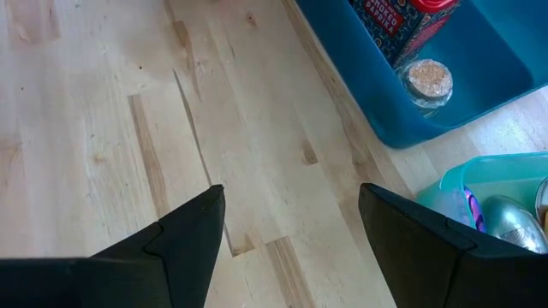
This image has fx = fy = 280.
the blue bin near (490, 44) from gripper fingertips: 29 cm
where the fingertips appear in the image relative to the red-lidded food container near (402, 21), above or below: Below
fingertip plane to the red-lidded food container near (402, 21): 13 cm
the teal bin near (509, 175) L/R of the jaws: Right
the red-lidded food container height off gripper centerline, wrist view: Up by 7 cm
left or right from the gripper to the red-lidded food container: Right
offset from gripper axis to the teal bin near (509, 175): Right by 17 cm, down by 4 cm
